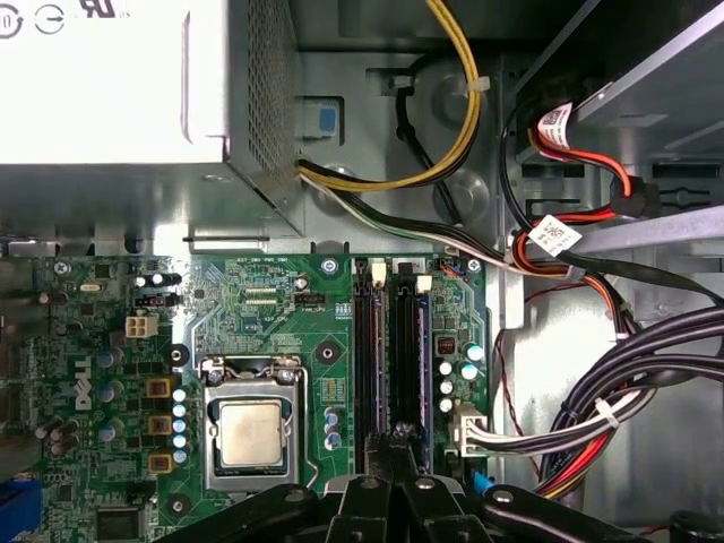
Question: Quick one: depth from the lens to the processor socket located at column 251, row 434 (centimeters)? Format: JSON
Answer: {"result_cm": 21.7}

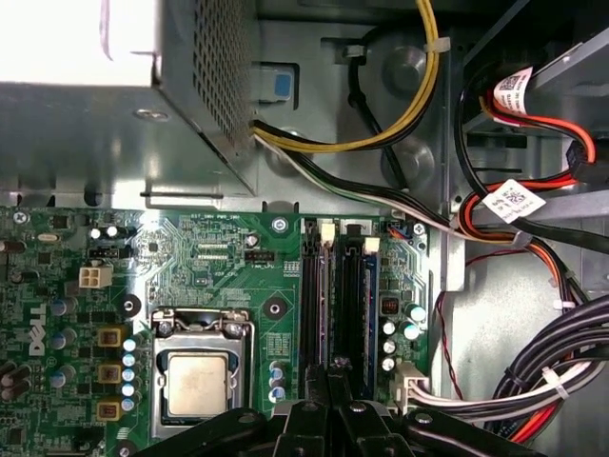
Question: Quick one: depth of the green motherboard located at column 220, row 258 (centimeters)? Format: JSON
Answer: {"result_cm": 19.5}

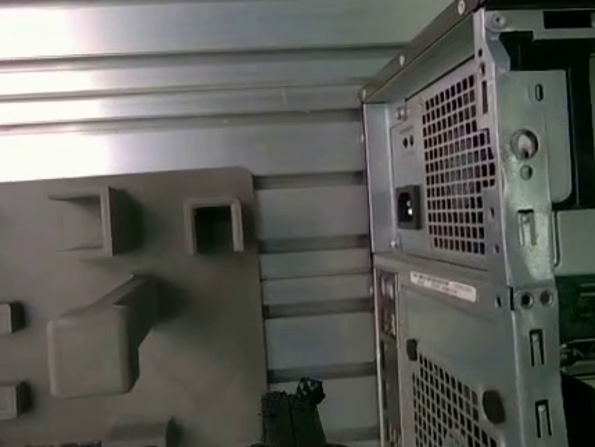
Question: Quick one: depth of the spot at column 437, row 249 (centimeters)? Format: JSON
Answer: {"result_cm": 27.4}

